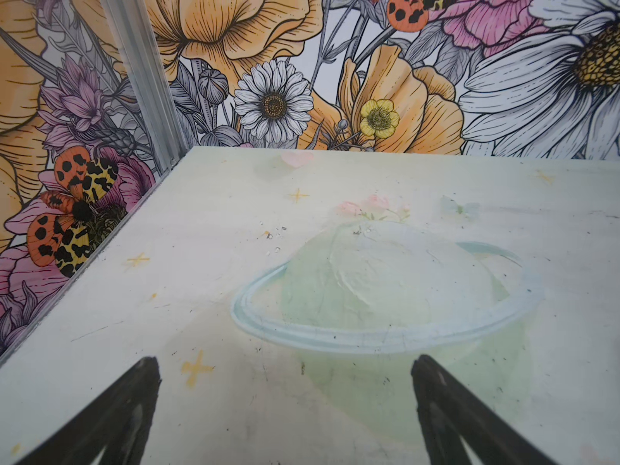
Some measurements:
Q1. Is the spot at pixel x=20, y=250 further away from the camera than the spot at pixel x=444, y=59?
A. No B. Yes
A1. A.

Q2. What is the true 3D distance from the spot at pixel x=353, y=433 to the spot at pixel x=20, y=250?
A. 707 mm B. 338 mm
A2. B.

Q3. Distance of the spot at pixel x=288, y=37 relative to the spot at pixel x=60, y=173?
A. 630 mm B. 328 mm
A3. B.

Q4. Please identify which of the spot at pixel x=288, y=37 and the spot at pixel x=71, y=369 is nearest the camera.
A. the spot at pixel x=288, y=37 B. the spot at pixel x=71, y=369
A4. B.

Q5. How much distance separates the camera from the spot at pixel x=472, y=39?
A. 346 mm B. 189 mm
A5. A.

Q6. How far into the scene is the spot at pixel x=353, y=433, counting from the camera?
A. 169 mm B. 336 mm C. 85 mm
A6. A.

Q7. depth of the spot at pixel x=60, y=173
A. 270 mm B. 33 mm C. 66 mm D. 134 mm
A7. A.

